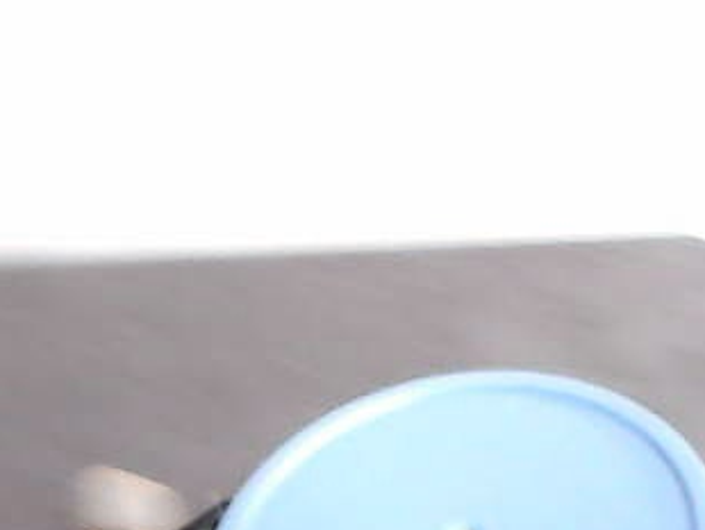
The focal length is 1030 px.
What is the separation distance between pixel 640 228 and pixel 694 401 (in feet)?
0.821

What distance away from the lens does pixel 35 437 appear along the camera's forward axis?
0.616 m

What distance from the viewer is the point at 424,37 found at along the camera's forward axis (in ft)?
2.545

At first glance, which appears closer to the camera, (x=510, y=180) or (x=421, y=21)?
(x=421, y=21)

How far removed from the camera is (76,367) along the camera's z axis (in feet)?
2.216

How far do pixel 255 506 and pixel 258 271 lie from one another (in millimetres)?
702

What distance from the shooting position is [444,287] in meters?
0.853

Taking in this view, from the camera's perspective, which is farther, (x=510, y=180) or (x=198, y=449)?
(x=510, y=180)

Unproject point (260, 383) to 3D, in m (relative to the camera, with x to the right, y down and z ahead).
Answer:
(-0.061, 0.079, 0.697)

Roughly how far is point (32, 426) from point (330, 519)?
1.803ft

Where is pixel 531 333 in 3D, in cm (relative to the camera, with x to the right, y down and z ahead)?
(14.4, 5.5, 82.4)

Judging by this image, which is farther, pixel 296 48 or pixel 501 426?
pixel 296 48

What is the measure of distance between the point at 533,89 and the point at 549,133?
48 mm

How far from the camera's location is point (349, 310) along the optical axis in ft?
2.609

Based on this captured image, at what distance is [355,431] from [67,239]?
0.658m

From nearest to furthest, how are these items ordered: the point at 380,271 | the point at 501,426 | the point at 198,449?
the point at 501,426 < the point at 198,449 < the point at 380,271

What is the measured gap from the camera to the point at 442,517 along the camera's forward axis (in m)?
0.105

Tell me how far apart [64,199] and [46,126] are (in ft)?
0.179

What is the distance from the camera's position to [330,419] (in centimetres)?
12.0

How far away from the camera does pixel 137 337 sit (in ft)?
2.349

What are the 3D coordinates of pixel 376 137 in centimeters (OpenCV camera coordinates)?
(1.9, -9.8, 80.7)

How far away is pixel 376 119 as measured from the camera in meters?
0.798

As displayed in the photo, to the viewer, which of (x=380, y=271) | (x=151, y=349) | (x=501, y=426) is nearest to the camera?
(x=501, y=426)
